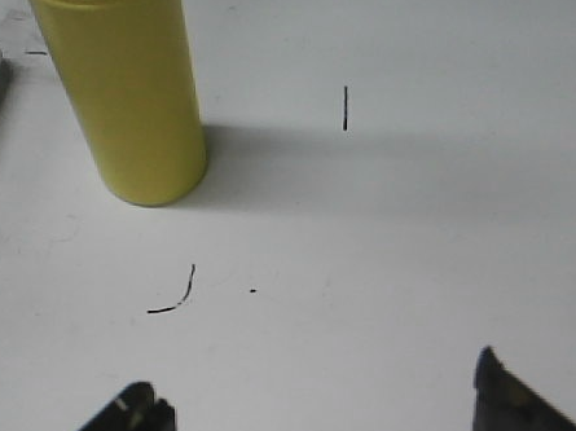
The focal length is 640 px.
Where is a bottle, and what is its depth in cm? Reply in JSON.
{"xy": [118, 70], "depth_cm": 27.7}
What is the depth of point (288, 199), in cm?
37.9
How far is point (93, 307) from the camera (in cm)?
33.9
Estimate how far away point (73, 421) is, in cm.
30.9
